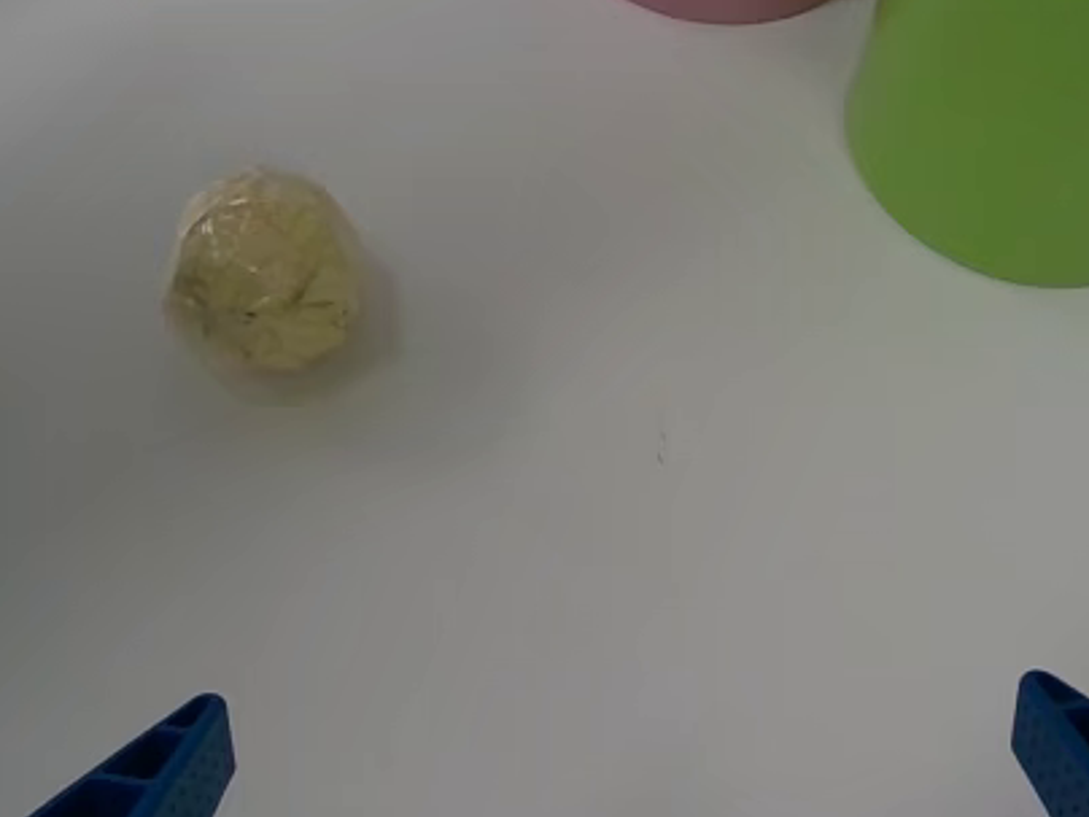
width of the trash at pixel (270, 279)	6 cm
